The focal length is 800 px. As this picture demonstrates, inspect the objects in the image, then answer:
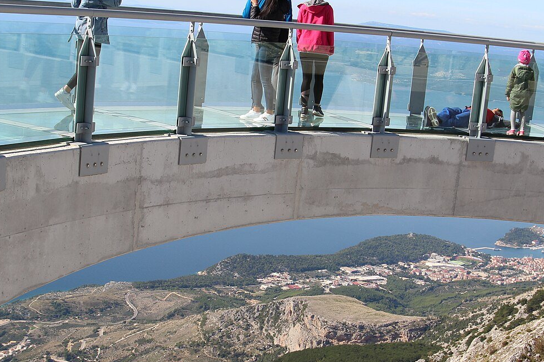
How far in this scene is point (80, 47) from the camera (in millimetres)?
8024

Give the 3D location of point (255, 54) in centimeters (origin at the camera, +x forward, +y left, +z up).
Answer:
(1029, 21, 161)

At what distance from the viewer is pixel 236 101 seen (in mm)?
10219

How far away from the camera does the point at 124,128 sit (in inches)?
352

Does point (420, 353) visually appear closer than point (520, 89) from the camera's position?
No

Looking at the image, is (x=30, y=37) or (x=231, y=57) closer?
(x=30, y=37)

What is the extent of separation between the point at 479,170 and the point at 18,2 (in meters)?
7.44

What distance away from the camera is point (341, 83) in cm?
1128

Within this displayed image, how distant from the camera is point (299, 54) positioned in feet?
35.2

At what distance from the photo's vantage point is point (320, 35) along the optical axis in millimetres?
10999

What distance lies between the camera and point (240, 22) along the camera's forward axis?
9771mm

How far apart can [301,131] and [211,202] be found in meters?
1.78

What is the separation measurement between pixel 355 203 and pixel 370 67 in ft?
6.47

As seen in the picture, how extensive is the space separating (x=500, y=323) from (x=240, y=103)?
59.7m

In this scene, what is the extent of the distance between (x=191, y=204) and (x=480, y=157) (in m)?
5.04

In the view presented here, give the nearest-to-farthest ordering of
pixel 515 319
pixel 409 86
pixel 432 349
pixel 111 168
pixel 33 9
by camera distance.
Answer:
pixel 33 9 < pixel 111 168 < pixel 409 86 < pixel 515 319 < pixel 432 349

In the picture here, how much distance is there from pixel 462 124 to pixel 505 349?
3560cm

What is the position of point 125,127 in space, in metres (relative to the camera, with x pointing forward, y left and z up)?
(8.95, 1.64, 0.60)

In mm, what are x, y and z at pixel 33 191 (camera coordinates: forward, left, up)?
(7759, 2342, -103)

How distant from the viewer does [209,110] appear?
987cm

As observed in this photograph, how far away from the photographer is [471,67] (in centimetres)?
1214

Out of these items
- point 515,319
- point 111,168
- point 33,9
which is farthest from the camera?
point 515,319

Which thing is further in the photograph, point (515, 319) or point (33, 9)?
point (515, 319)
